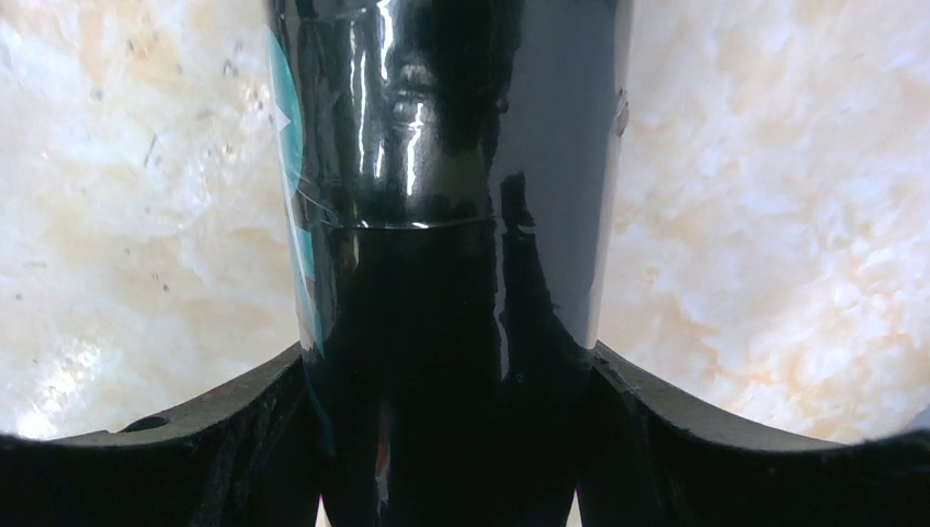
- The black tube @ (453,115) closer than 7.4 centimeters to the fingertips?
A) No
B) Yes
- A
